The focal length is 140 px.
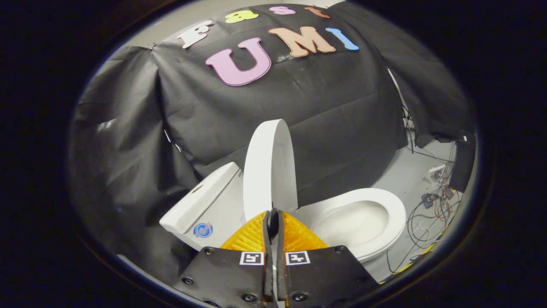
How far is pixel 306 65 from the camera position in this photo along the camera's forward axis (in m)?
0.539

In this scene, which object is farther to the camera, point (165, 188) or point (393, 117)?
point (393, 117)

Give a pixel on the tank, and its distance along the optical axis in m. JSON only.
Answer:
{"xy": [201, 199], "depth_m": 0.287}

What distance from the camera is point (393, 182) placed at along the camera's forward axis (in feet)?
2.330

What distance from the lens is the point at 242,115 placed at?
24.17 inches

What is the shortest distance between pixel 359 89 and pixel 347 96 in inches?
4.56

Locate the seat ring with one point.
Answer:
[395, 213]

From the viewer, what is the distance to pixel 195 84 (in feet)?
1.721

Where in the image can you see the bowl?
(354, 222)

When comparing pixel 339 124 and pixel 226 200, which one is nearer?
pixel 226 200

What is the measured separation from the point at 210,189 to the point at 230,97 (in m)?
0.495

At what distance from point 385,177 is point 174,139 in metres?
1.365

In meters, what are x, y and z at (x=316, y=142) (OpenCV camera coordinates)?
(0.193, -0.101, 0.673)

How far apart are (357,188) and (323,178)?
0.953 ft

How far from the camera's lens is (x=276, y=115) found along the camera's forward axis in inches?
24.55

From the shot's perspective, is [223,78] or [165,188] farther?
[223,78]

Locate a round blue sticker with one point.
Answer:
(203,229)

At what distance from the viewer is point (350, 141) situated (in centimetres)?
68.5

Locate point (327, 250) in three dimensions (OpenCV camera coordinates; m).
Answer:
(0.031, 0.064, 0.064)

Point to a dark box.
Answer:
(464,165)

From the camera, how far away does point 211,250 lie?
2.40 inches

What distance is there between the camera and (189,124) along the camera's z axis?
1.934 feet
